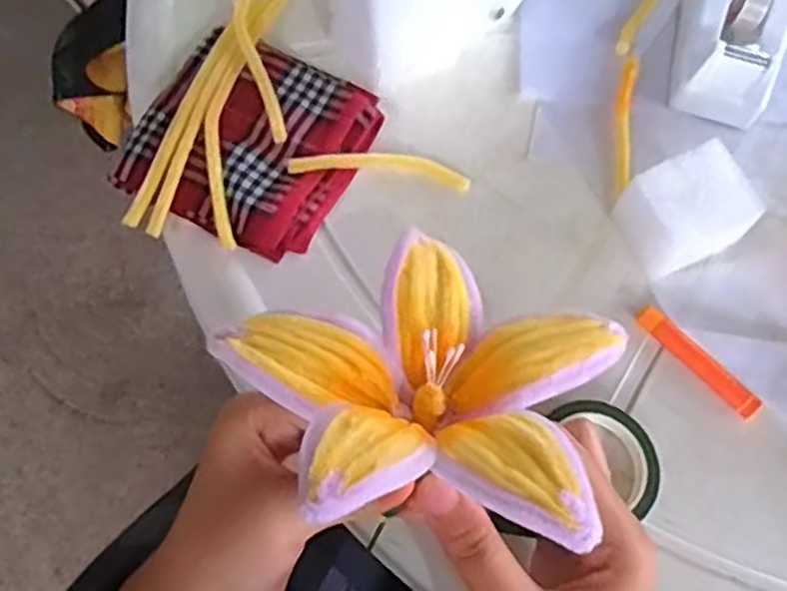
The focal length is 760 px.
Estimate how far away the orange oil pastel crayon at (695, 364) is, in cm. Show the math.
Opposite edges: (640, 310), (756, 413)
Real span: about 7.6 cm
Span in the image = sqrt((756 - 640)^2 + (413 - 310)^2) = 155 px
Depth = focal length * real span / span in the image = 760 * 7.6 / 155 = 37.3 cm
